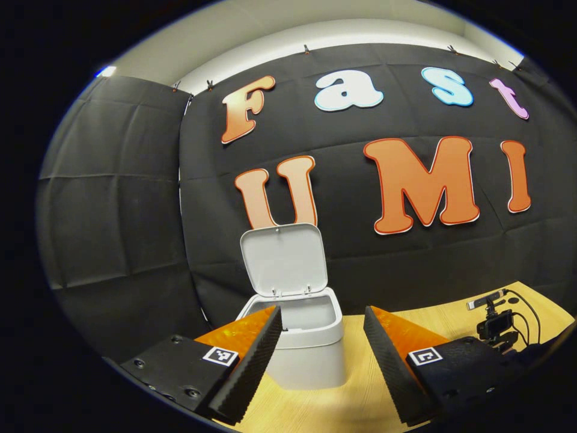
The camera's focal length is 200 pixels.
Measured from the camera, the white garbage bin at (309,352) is 30 cm away.
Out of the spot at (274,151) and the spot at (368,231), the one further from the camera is the spot at (274,151).
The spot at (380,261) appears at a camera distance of 58 cm.
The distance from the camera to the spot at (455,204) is 44 cm.
